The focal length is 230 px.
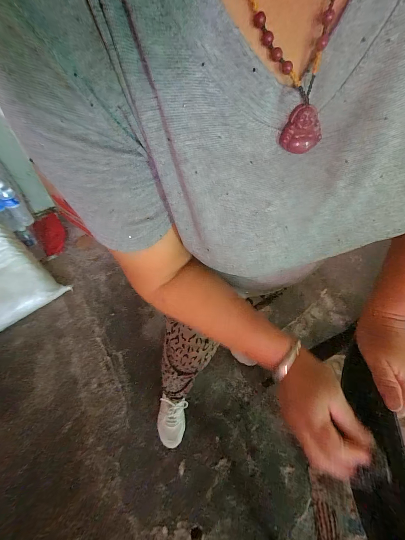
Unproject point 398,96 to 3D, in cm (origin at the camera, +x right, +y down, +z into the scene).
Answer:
(11.4, -10.0, 13.4)

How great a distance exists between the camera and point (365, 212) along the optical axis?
0.583 ft

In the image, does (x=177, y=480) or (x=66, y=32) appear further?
(x=177, y=480)

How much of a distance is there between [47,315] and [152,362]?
23.07 inches

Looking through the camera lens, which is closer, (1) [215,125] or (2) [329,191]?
(1) [215,125]

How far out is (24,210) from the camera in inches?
48.83

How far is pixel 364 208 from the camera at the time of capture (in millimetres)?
175

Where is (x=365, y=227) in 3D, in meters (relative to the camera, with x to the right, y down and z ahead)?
(0.134, -0.035, 0.190)

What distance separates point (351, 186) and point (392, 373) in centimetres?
21.8

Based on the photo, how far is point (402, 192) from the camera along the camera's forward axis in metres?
0.166

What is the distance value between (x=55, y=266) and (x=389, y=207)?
4.904ft

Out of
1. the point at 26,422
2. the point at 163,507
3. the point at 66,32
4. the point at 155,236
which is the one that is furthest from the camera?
the point at 26,422

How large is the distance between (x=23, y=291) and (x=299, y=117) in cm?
127.6

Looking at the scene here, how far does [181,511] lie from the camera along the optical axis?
0.744 meters

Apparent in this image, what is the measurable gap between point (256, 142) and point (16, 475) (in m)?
1.170

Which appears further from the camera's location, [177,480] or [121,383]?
[121,383]

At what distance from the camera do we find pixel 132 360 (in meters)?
1.029

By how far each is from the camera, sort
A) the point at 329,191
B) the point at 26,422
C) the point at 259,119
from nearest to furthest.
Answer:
the point at 259,119
the point at 329,191
the point at 26,422

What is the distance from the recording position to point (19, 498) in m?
0.725

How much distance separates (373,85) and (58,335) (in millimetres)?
1283

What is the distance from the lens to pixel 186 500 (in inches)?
29.79

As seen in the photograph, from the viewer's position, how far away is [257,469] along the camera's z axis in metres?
0.812

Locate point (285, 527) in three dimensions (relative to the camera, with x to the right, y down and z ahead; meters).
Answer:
(0.259, 0.808, 0.727)
